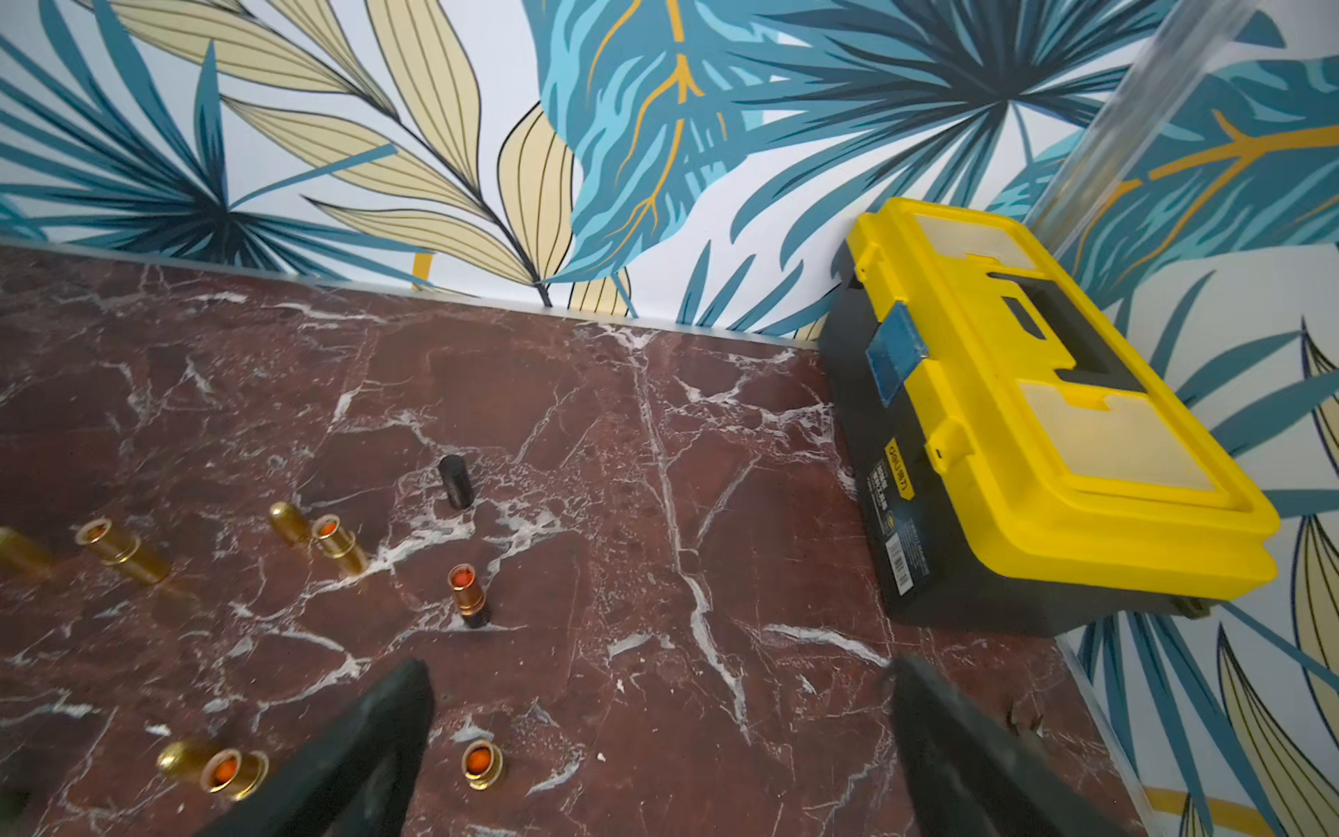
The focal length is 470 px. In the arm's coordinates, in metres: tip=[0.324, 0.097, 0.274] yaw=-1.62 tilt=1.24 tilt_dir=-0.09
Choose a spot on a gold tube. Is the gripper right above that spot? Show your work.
Gold tube: at (231, 770)
Spot straight below the gripper: (602, 832)
Gap right in the image ~ -0.192 m
Gap up in the image ~ 0.013 m
Image right, in the arm's axes = (cos(yaw), sin(yaw)) = (cos(-1.62), sin(-1.62)) = (-0.049, -0.999)
Image up, in the arm's axes = (-sin(yaw), cos(yaw)) = (0.999, -0.049)
Move = gap right * image right + gap up * image up = -0.192 * (-0.049, -0.999) + 0.013 * (0.999, -0.049) = (0.022, 0.191) m
Target = tip + move = (0.324, 0.097) + (0.022, 0.191) = (0.346, 0.288) m
Distance to move = sqrt(0.022**2 + 0.191**2) = 0.192 m
Lined up (within 0.02 m)? 0.192 >= 0.02, so no
